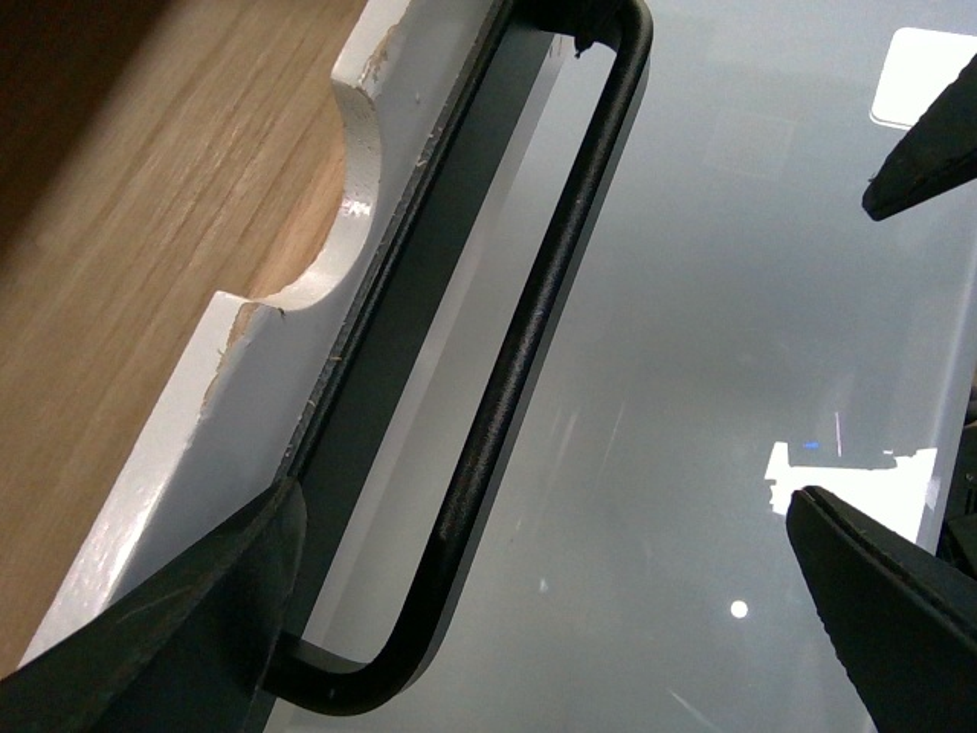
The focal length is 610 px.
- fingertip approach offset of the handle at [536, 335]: 2.7 centimetres.
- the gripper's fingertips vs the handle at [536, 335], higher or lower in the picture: Lower.
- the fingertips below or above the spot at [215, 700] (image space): Above.
